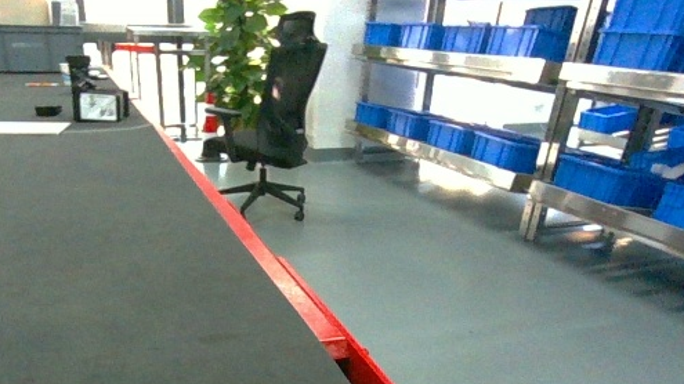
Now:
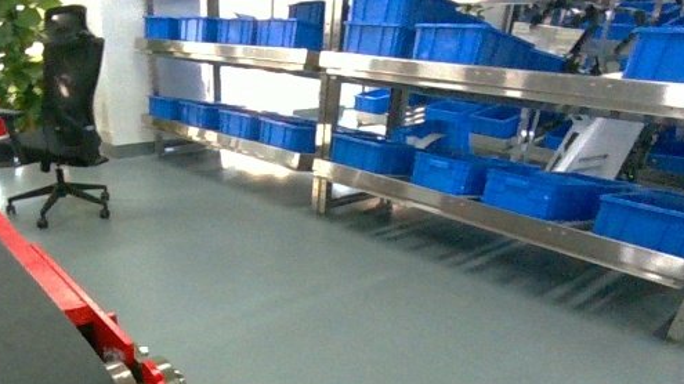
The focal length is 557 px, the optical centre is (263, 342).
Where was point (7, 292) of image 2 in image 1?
[261, 309]
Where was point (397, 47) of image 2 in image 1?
[666, 59]
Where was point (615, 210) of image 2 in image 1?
out of view
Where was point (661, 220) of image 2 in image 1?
out of view
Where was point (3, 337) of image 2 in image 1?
[263, 363]
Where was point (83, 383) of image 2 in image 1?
out of view
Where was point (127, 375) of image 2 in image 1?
out of view
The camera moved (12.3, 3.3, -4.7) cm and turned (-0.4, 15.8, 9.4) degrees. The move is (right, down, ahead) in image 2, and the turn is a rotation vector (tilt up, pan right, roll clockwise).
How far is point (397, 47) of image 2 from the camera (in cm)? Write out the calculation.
Match in image 1: (666, 59)
Lens distortion: small
With the camera's turn undone = (666, 59) rotated by (0.4, -15.8, -9.4) degrees = (426, 48)
Disparity in x = 426 - 397 = 29 px
Pixels from centre = 426 - 263 = 163 px
Depth = (focal length * move right - pixels from centre * move ahead) / disparity = (557 * 12.3 - 163 * (-4.7)) / 29 = (6851.1 - (-766.1)) / 29 = 7617.2 / 29 = 262.7 cm
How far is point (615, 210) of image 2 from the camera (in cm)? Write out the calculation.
Match in image 1: out of view, so can't triangulate
Depth by eye: about 220.0 cm
